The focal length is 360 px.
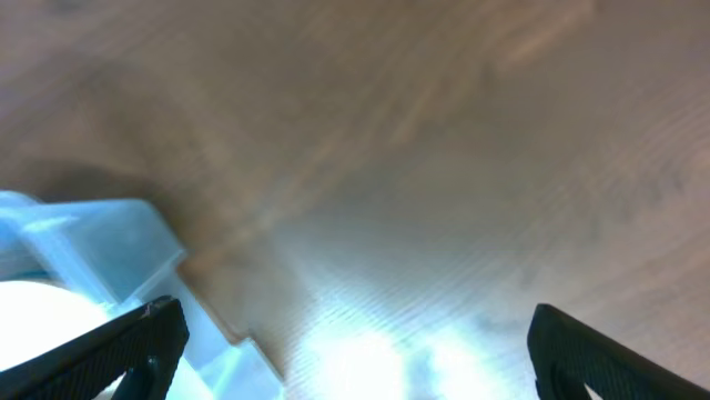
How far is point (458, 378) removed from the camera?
347 mm

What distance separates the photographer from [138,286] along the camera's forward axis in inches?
9.53

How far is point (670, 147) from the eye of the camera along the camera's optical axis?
1.033 feet

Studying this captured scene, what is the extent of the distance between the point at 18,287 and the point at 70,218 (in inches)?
2.87

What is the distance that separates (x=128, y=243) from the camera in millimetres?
264

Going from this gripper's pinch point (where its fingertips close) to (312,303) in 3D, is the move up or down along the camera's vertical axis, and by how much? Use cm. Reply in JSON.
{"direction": "down", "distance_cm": 6.4}

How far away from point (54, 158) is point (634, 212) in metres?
0.527

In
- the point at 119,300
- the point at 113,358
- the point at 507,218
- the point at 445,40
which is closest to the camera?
the point at 113,358

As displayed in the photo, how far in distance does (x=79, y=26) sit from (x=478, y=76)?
0.346m

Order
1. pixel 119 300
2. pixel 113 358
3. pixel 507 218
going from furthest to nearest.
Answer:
pixel 507 218 > pixel 119 300 > pixel 113 358

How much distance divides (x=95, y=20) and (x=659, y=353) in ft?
1.955

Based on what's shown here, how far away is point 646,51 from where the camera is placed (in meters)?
0.304

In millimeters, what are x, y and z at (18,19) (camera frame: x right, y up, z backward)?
(-285, 153, -306)

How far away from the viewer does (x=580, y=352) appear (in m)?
0.072

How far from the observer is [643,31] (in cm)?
30.2

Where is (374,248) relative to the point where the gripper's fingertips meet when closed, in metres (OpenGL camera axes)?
(0.021, -0.011, -0.235)

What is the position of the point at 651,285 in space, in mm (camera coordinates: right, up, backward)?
(279, -80, -332)

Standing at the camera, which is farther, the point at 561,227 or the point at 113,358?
the point at 561,227

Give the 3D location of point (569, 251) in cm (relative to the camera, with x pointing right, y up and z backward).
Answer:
(20.0, -4.9, -32.9)

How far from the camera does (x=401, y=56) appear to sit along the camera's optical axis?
1.006 feet

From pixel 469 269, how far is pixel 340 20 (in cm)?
24.8

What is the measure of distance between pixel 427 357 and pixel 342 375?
0.084 meters

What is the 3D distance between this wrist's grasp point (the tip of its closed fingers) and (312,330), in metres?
0.266

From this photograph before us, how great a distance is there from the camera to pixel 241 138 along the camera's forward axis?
0.318 meters

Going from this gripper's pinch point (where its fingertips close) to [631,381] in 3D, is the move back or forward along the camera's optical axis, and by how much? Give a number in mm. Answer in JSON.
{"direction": "back", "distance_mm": 36}

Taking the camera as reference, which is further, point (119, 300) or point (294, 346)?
point (294, 346)

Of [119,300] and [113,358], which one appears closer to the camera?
[113,358]
